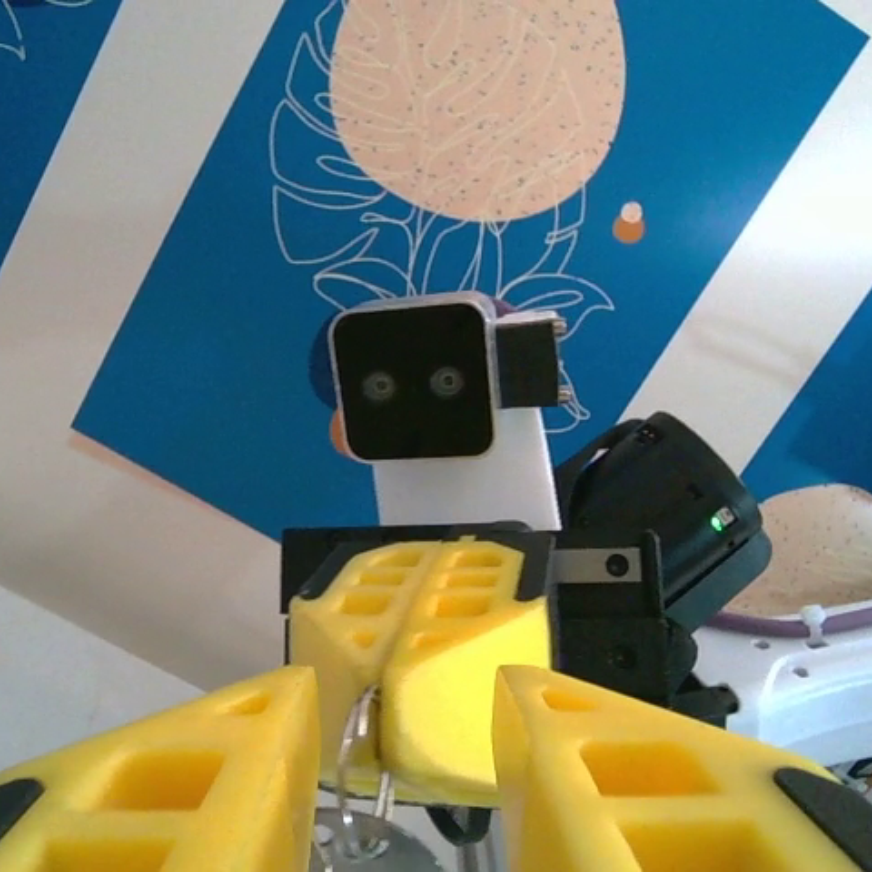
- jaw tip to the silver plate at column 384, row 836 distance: 2.2 cm
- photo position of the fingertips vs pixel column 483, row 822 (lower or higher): higher
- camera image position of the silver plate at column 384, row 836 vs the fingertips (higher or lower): lower
